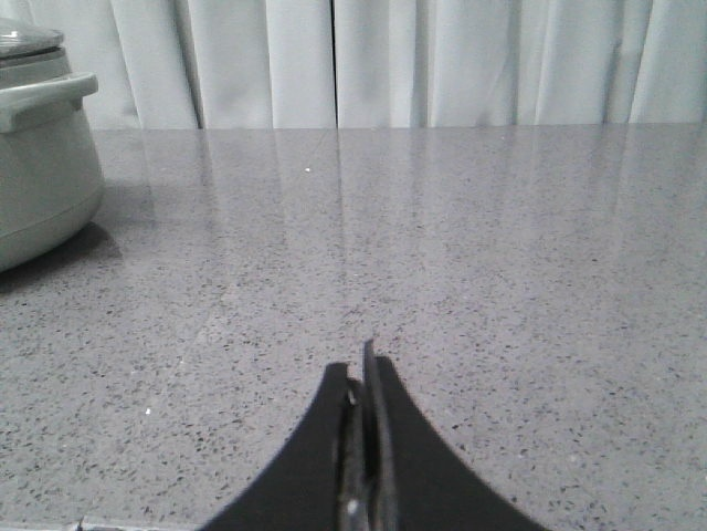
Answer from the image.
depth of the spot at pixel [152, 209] approximately 19.0 inches
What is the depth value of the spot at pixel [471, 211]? approximately 17.8 inches
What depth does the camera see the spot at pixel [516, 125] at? approximately 29.0 inches
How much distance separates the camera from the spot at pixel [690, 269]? approximately 13.6 inches
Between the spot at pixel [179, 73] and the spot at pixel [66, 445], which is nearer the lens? the spot at pixel [66, 445]
